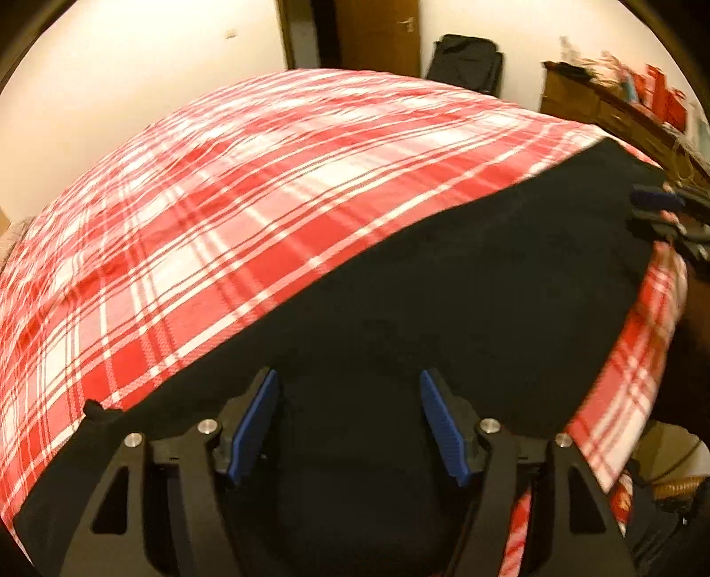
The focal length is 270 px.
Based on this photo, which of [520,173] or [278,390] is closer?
[278,390]

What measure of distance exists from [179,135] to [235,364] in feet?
2.116

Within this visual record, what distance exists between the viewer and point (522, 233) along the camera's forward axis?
151 mm

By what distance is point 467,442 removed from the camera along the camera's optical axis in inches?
2.58

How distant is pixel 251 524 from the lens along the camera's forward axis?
0.271 ft

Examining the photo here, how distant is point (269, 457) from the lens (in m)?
0.099

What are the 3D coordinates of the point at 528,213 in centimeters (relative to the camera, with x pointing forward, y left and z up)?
(15.9, -13.3, 6.5)

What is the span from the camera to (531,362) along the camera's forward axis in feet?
0.364

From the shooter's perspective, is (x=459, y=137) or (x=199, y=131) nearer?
(x=459, y=137)

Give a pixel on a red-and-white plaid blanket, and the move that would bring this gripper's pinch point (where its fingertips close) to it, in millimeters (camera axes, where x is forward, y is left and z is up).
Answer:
(222, 200), offset (108, 124, 138)

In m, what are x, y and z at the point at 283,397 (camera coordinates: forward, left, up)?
(0.113, 0.028, -0.042)

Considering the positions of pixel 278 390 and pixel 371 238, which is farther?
pixel 371 238

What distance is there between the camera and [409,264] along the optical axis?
0.480ft

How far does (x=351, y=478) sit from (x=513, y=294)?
0.123m

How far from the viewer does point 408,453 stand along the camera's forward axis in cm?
9.8

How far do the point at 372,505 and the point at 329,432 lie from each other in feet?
0.122

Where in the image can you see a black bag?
(466, 62)

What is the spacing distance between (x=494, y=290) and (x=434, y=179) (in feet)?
0.423

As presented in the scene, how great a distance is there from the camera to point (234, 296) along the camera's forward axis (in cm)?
16.6
